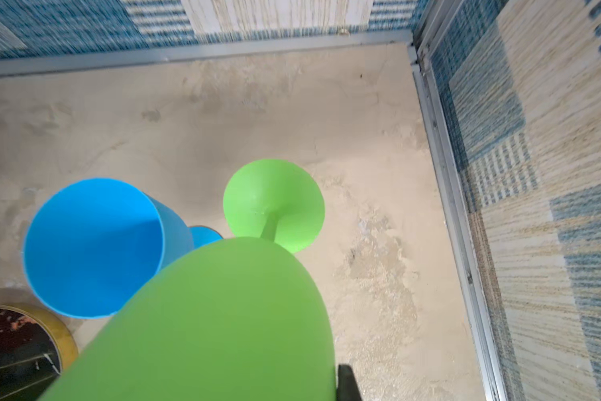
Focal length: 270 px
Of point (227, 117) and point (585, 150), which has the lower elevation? Point (227, 117).
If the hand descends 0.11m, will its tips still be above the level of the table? Yes.
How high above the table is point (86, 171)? Approximately 0.000m.
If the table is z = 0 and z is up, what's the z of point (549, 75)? Approximately 0.135m.
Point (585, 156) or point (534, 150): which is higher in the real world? Point (585, 156).
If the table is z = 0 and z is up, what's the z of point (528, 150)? Approximately 0.090m.
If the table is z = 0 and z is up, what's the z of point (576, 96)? Approximately 0.153m.
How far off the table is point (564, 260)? Approximately 0.097m.
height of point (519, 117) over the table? Approximately 0.090m.
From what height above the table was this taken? Approximately 0.354m.
